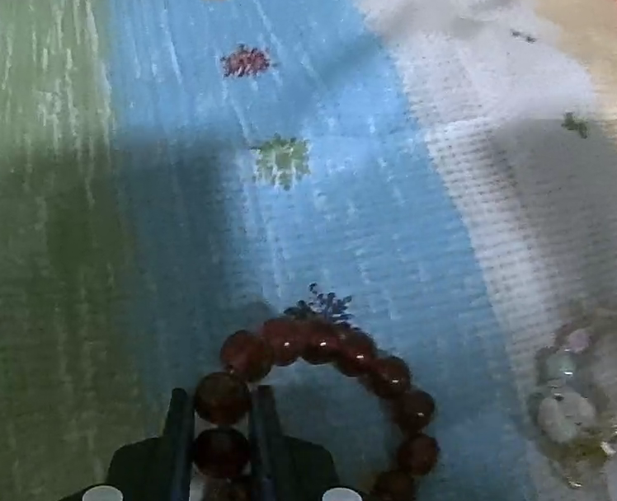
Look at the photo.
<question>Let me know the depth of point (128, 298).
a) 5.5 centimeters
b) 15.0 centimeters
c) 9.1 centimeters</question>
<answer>b)</answer>
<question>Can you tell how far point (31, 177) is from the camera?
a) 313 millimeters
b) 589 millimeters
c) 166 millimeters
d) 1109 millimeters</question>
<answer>c)</answer>
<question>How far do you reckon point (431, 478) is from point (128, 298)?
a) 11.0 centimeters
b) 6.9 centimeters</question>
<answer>a)</answer>
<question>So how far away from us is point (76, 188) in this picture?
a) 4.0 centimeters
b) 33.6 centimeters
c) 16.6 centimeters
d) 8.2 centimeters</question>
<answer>c)</answer>
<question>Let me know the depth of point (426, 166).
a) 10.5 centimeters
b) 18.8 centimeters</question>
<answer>b)</answer>
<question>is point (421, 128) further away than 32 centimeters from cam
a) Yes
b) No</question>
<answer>b)</answer>
